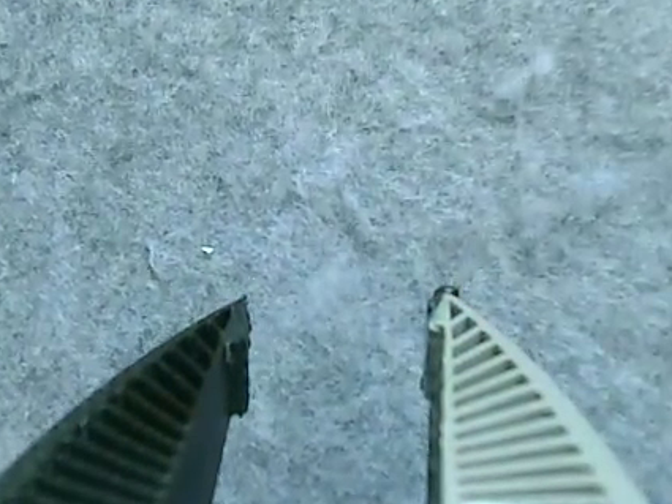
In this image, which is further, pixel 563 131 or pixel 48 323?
pixel 48 323

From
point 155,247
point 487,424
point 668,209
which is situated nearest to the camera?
point 487,424

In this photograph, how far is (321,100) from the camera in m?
0.162

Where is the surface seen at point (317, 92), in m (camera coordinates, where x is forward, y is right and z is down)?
(0.162, -0.004, -0.037)

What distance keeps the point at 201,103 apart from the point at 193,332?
0.229ft

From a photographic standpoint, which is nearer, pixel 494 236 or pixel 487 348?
pixel 487 348

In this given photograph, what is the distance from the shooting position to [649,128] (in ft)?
0.492

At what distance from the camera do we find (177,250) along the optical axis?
0.168 metres

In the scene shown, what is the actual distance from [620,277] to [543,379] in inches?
2.14

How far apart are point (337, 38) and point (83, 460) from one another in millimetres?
109

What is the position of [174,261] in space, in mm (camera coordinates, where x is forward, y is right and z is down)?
(168, -39, 2)

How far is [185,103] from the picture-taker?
0.554ft

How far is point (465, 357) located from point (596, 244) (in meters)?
0.053

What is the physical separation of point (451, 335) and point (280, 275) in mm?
54

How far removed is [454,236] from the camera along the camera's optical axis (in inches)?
6.11

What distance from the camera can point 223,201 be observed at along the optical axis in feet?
0.544

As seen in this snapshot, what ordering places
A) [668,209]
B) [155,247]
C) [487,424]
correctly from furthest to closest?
[155,247]
[668,209]
[487,424]

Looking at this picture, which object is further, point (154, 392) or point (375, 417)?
point (375, 417)

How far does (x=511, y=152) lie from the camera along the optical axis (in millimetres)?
154

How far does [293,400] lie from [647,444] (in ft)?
0.234

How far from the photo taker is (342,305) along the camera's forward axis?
159mm

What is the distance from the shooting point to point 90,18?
176 millimetres

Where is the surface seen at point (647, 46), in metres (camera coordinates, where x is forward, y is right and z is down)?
(0.150, 0.063, -0.042)
